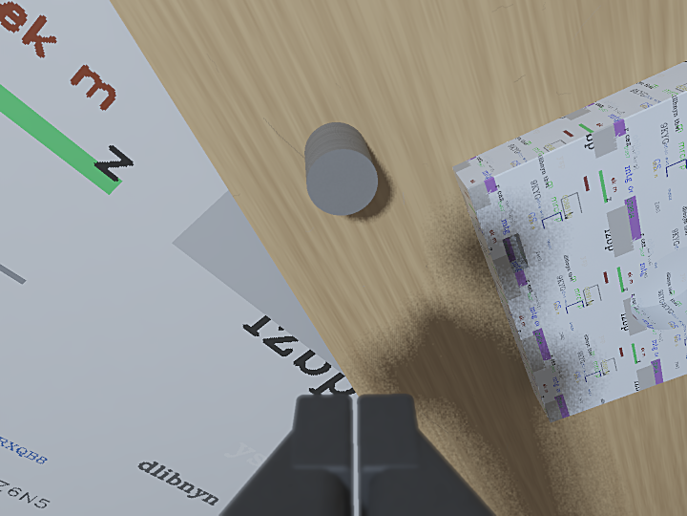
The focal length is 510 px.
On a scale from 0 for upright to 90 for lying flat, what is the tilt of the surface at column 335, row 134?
0°
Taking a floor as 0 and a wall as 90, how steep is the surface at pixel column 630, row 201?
0°
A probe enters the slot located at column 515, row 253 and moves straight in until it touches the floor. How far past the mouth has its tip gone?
0.01 metres
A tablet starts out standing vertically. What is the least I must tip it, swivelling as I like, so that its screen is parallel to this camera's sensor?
58°
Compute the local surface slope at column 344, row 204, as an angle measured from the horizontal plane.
0°
